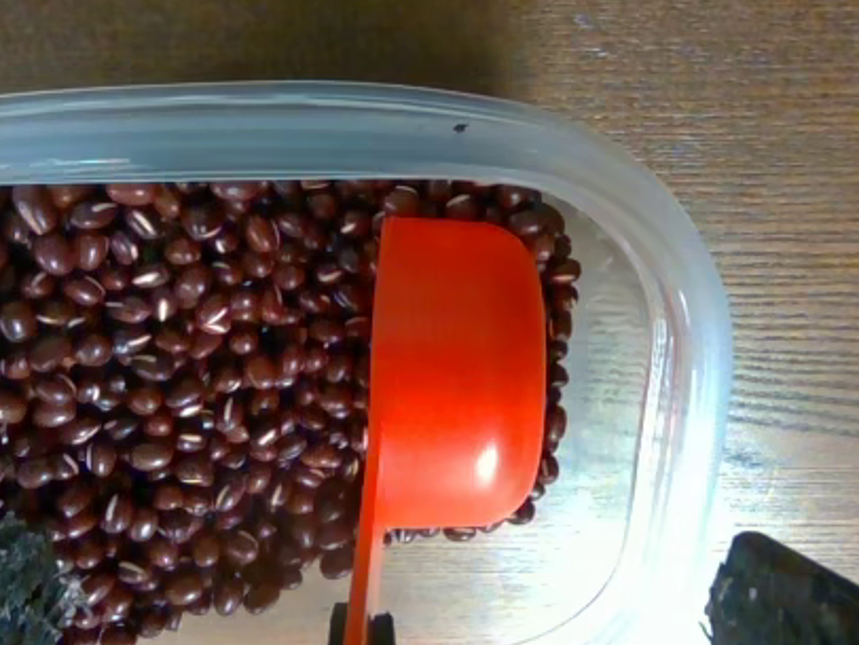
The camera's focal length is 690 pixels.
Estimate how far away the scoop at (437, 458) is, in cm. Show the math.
Physical size ≈ 2.8 cm
Endpoints: (369, 452), (536, 468)
Size in pixels = √((536 - 369)² + (468 - 452)²) = 168 px
Depth = focal length × physical size / size in pixels = 690 × 2.8 / 168 = 11.5 cm
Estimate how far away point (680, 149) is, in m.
0.164
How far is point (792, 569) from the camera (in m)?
0.079
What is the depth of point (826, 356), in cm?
18.5
